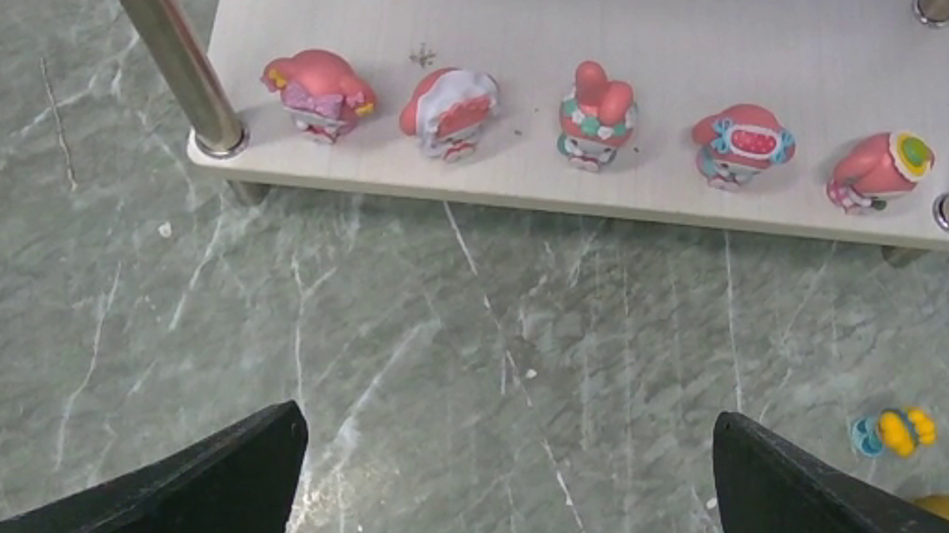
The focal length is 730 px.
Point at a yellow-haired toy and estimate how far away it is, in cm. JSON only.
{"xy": [905, 429], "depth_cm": 44.5}
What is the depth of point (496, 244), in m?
0.498
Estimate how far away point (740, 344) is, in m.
0.498
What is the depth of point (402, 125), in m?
0.406
